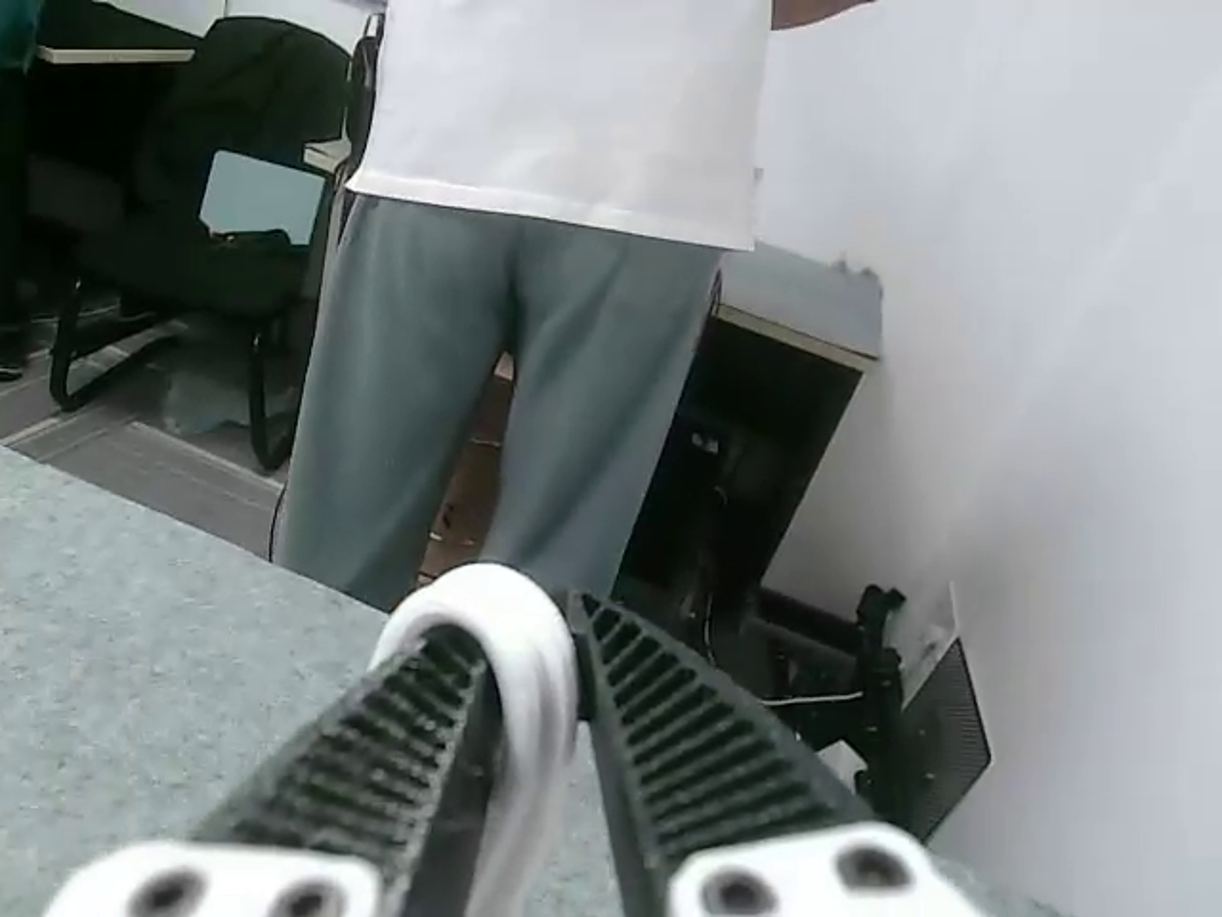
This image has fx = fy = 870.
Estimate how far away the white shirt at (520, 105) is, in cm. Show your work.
Physical size ≈ 34.3 cm
Edges: (378, 95), (755, 124)
Size in pixels = √((755 - 378)² + (124 - 95)²) = 378 px
Depth = focal length × physical size / size in pixels = 870 × 34.3 / 378 = 78.9 cm
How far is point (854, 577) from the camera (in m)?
1.773
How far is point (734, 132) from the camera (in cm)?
79.3
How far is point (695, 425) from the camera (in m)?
1.564
